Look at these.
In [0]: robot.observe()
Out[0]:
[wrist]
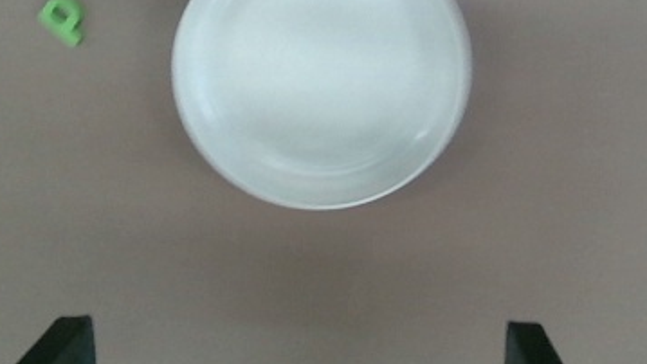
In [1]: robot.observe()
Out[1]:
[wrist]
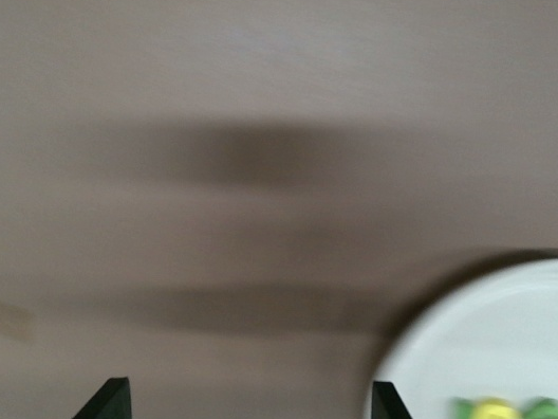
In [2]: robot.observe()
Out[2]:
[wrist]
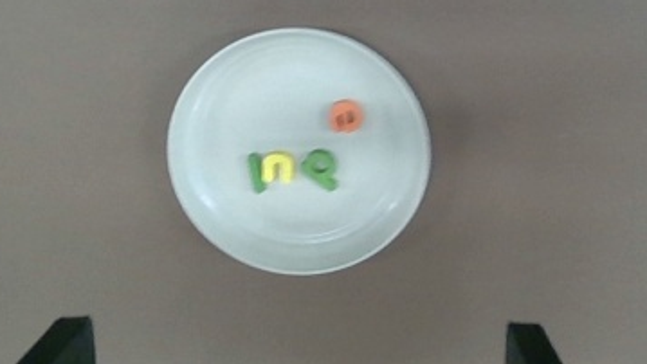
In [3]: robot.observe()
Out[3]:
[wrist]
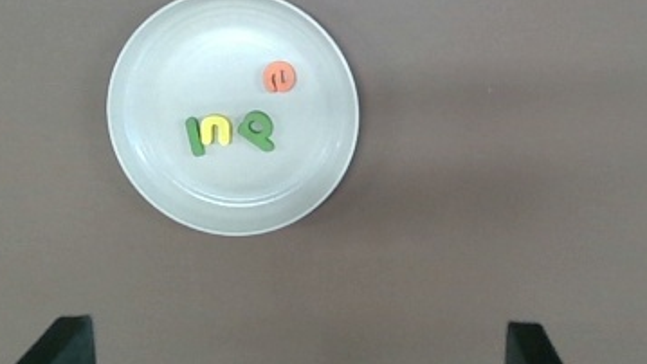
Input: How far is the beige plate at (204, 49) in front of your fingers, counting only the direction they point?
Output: 41 centimeters
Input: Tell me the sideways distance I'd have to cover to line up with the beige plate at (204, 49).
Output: 10 centimeters left
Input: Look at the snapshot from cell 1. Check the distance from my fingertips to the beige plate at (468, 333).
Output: 14 centimeters
